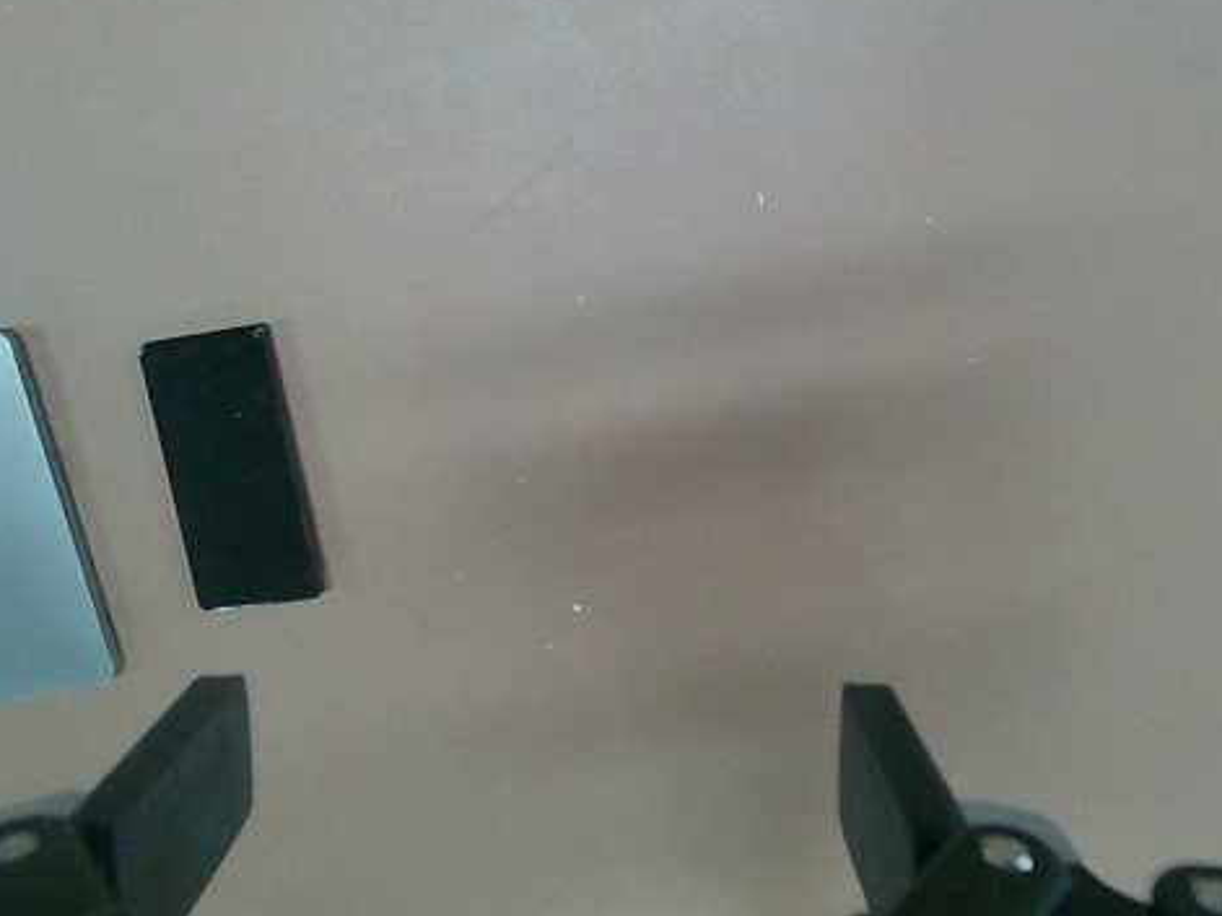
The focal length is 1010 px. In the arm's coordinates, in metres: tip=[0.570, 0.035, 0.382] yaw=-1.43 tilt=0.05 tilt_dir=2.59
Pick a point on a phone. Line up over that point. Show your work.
Phone: at (214, 382)
Where the gripper would land: (616, 342)
Error right in the picture ≈ -0.221 m
Error up in the picture ≈ -0.020 m
Picture right, in the arm's axes = (cos(yaw), sin(yaw)) = (cos(-1.43), sin(-1.43)) = (0.140, -0.990)
Picture up, in the arm's axes = (-sin(yaw), cos(yaw)) = (0.990, 0.140)
Move = error right × picture right + error up × picture up = -0.221 × (0.140, -0.990) + (-0.020) × (0.990, 0.140) = (-0.051, 0.216) m
New position = tip + move = (0.570, 0.035) + (-0.051, 0.216) = (0.519, 0.251) m
Length of the move = √((-0.051)² + 0.216²) = 0.222 m
Lined up already (within 0.02 m)? 0.222 ≥ 0.02, so no
